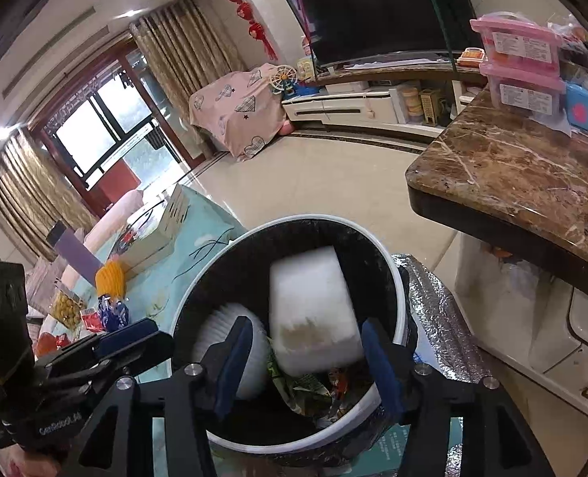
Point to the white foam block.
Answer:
[311,316]

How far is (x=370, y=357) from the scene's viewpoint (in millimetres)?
93

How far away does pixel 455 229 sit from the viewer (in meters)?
0.242

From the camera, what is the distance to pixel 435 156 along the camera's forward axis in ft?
0.860

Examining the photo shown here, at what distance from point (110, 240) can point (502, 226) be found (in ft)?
2.847

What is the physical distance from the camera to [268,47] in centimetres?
173.4

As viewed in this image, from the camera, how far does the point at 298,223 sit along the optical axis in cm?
20.3

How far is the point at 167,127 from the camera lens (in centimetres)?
215.1

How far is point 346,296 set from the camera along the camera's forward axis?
6.40 inches

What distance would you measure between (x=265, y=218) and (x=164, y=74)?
2032mm

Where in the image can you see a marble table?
(531,184)

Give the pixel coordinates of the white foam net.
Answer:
[213,328]

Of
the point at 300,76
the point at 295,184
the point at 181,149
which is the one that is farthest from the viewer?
the point at 181,149

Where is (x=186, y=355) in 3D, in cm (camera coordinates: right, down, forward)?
(-8.6, 9.0, 16.5)

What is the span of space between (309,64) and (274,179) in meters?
0.916

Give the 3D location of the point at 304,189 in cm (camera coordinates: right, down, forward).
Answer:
(5.1, -23.9, 117.5)

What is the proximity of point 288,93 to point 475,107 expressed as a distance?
5.316 feet

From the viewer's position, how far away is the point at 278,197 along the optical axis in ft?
4.029

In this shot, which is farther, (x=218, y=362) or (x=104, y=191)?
(x=104, y=191)

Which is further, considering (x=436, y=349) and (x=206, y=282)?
(x=436, y=349)
